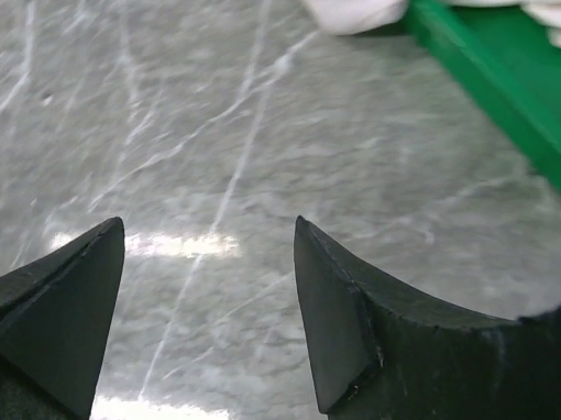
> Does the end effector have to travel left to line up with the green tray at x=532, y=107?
no
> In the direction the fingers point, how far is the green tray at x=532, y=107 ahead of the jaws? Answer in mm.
~124 millimeters
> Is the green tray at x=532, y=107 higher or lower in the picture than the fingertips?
higher
